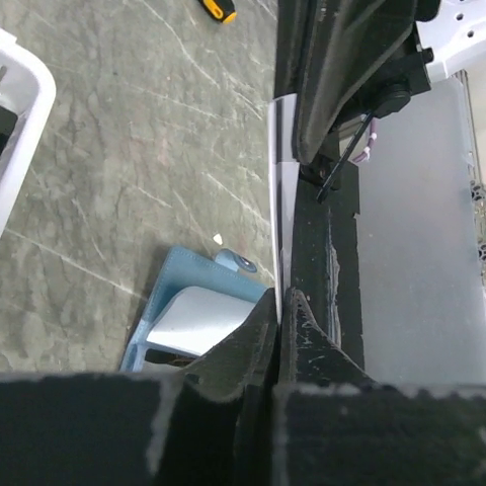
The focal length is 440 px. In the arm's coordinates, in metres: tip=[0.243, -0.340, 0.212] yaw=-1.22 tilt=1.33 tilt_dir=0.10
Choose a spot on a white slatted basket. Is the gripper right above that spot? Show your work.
White slatted basket: pixel (10, 76)
Where the gripper would land: (79, 344)
Offset right in the picture ≈ -0.078 m
Offset up in the picture ≈ 0.146 m
Picture right, in the arm's axes = (cos(yaw), sin(yaw)) = (cos(-1.22), sin(-1.22)) = (0.344, -0.939)
Picture up, in the arm's axes = (-sin(yaw), cos(yaw)) = (0.939, 0.344)
Move = offset right × picture right + offset up × picture up = -0.078 × (0.344, -0.939) + 0.146 × (0.939, 0.344) = (0.110, 0.123) m
New position = tip + move = (0.243, -0.340) + (0.110, 0.123) = (0.353, -0.217) m
Distance to move = √(0.110² + 0.123²) = 0.165 m
Lined up (within 0.02 m)? 0.165 ≥ 0.02, so no
